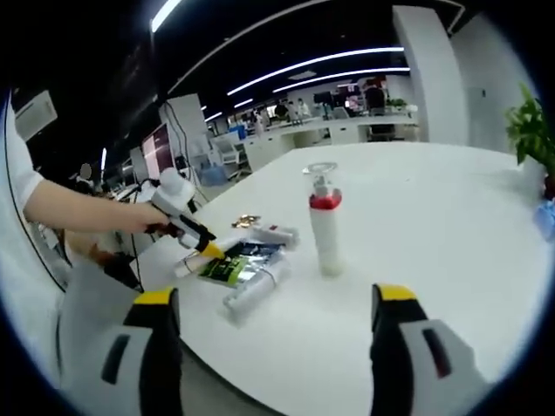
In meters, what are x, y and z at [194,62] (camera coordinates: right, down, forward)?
(-1.657, -2.923, 2.505)

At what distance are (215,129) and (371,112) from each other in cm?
436.9

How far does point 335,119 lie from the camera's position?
129.21 inches

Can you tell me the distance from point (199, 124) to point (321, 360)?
17.224 ft

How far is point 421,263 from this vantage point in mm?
212

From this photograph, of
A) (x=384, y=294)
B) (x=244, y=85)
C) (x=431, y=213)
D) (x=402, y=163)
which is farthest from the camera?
(x=244, y=85)

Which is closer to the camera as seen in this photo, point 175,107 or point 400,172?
point 400,172

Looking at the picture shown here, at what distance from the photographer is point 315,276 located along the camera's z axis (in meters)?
0.272

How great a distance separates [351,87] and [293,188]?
472.8 centimetres

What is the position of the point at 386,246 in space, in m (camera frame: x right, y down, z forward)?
(0.190, 0.067, 0.275)

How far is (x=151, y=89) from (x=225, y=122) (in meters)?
5.354

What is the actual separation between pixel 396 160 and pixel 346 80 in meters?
5.724

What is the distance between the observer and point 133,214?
0.823 ft

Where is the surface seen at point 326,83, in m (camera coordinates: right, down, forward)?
(1.533, -3.839, 4.541)

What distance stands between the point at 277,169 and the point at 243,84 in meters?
5.109

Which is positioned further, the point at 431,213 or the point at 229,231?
the point at 229,231

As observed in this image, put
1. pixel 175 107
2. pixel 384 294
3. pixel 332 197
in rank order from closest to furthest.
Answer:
pixel 384 294 < pixel 332 197 < pixel 175 107

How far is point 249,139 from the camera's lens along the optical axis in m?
3.010

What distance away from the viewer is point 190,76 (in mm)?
3161

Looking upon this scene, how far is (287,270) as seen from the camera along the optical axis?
0.298m

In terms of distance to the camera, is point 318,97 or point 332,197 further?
point 318,97

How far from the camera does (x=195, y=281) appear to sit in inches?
12.68

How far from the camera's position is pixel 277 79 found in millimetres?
4606
